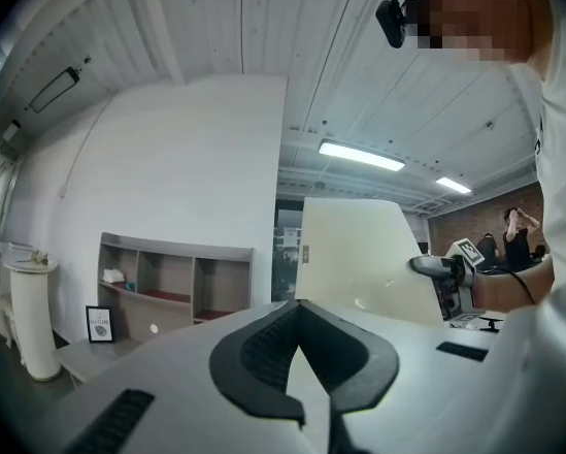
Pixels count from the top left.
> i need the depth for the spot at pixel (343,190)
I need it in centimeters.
352.3 centimeters.
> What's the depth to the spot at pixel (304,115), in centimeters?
158.6 centimeters.
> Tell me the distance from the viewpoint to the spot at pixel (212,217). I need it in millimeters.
813 millimeters.
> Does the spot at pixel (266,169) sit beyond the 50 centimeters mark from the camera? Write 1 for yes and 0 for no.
1
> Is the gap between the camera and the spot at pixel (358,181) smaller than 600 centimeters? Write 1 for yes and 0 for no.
1
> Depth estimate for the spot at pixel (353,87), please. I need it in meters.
1.128 meters.
